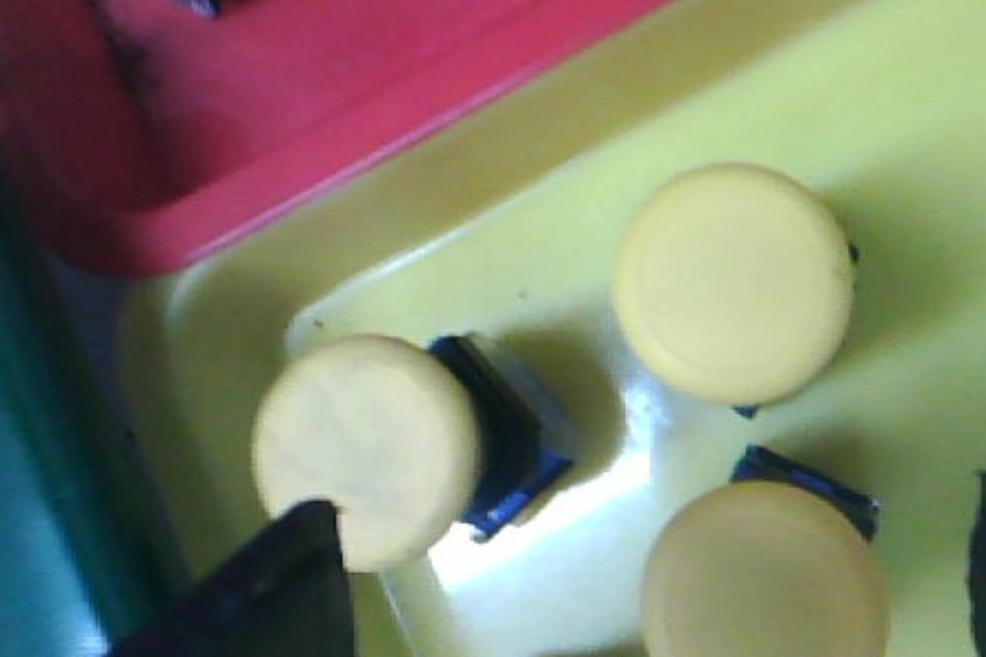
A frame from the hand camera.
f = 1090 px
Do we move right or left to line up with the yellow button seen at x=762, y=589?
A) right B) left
A)
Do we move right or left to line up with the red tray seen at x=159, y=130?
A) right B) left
B)
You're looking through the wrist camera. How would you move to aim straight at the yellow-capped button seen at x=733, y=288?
1.0 cm right; 0.8 cm up
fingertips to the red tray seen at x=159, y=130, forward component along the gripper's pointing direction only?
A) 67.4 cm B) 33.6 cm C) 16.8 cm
C)
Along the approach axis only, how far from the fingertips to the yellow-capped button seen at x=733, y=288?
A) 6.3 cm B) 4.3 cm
A)
